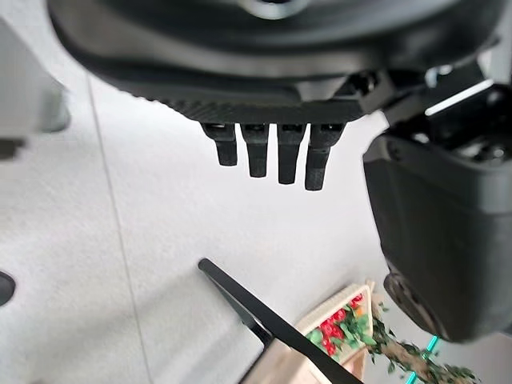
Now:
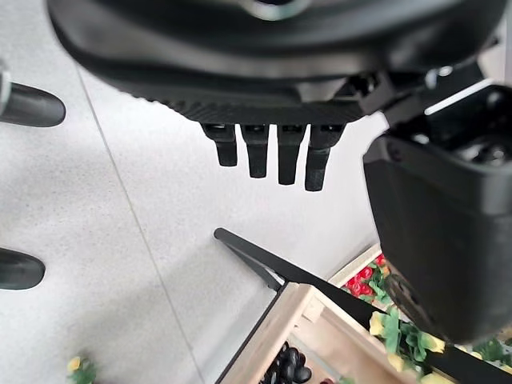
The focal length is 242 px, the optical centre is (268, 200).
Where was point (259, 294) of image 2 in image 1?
[233, 331]
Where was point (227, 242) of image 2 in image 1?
[210, 274]
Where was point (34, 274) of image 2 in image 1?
[2, 291]
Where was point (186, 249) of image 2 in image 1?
[167, 278]
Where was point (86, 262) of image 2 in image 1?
[59, 284]
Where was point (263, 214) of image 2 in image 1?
[250, 247]
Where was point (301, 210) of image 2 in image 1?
[285, 247]
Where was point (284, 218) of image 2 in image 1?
[268, 254]
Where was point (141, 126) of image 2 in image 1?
[145, 150]
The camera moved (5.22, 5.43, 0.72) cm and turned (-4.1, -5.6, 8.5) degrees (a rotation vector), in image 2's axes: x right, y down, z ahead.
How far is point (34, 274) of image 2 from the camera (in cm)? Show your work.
Same point in image 1: (2, 291)
Lens distortion: too large to triangulate
Depth by eye ≈ 45.6 cm
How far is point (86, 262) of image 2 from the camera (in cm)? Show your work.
Same point in image 1: (59, 284)
Lens distortion: small
Without the rotation = (59, 284) rotated by (4.1, 5.6, -8.5) degrees = (113, 285)
Disparity in x = 113 − 86 = 27 px
Pixels from centre = 113 − 268 = -155 px
Depth = (focal length × move right − pixels from centre × move ahead) / disparity = (242 × 5.22 − (-155) × 0.72) / 27 = (1263.24 − (-111.6)) / 27 = 1374.84 / 27 = 50.9 cm
